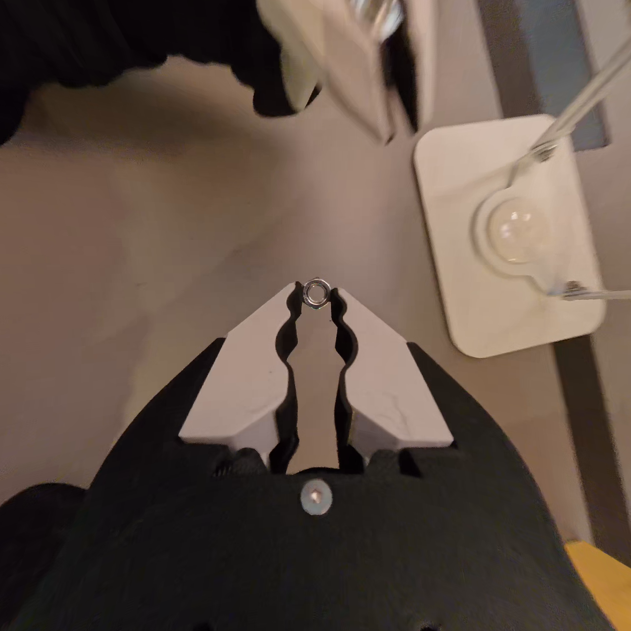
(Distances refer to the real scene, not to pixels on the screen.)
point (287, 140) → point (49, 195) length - 208 millimeters
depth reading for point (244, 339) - 95 millimeters
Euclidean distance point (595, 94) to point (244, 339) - 292 millimeters
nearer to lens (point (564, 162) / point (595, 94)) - Point (595, 94)
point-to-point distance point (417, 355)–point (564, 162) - 333 millimeters
